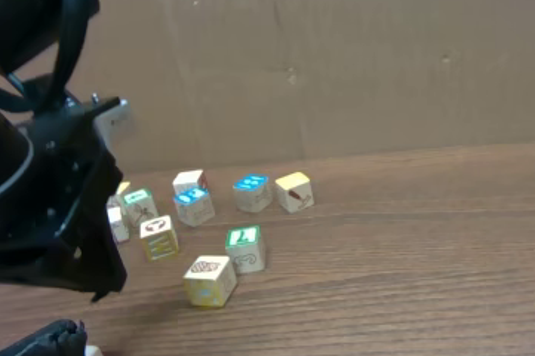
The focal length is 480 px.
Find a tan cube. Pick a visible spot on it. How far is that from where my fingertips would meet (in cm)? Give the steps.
Where the fingertips would meet: pixel (338, 348), depth: about 9.5 cm
Tan cube: pixel (211, 279), depth: about 38.9 cm
Ahead = object depth - fingertip depth = 38.9 - 9.5 = 29.4 cm
Right of the fingertips: about -10.4 cm
Down from the fingertips: about 5.3 cm
Distance = sqrt(ahead^2 + right^2 + down^2) = sqrt(29.4^2 + (-10.4)^2 + 5.3^2) = 31.6 cm
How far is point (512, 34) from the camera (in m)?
0.554
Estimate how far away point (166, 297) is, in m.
0.423
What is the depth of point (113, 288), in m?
0.318
